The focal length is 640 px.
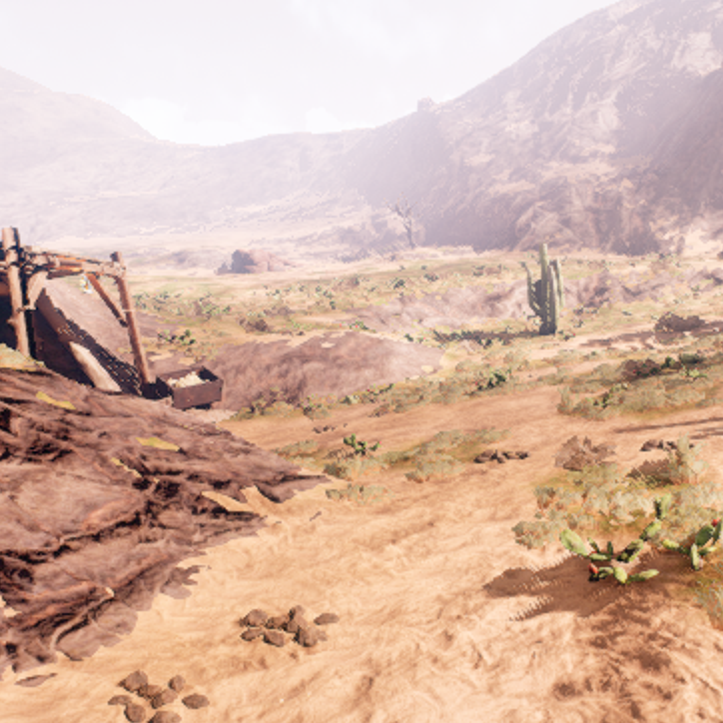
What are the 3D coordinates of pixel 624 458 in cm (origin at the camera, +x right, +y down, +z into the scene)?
(354, 131, 829)

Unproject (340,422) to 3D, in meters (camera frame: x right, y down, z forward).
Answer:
(-0.45, 1.51, 15.80)

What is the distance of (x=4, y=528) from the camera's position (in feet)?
19.3

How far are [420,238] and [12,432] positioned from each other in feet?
227

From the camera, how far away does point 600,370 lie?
51.5 feet

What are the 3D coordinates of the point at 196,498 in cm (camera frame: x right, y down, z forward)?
(-180, 153, 731)

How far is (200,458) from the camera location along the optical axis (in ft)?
26.6

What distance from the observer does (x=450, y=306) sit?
114ft

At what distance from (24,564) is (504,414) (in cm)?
939

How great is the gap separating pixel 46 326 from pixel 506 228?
169 feet

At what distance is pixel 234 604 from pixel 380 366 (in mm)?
15602

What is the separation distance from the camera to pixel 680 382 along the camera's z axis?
1265 centimetres

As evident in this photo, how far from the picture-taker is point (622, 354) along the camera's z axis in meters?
17.6

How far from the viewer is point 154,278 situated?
58786mm

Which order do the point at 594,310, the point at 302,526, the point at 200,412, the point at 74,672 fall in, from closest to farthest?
1. the point at 74,672
2. the point at 302,526
3. the point at 200,412
4. the point at 594,310

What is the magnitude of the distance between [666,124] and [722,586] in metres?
74.2

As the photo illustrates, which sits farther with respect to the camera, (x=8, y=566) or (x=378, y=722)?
(x=8, y=566)

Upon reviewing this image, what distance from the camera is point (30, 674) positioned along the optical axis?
4598 mm

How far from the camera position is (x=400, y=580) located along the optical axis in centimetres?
578

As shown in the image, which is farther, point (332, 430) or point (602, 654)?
point (332, 430)

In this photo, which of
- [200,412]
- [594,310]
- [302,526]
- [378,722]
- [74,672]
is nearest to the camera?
[378,722]

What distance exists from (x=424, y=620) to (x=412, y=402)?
479 inches

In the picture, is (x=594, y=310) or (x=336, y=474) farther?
(x=594, y=310)
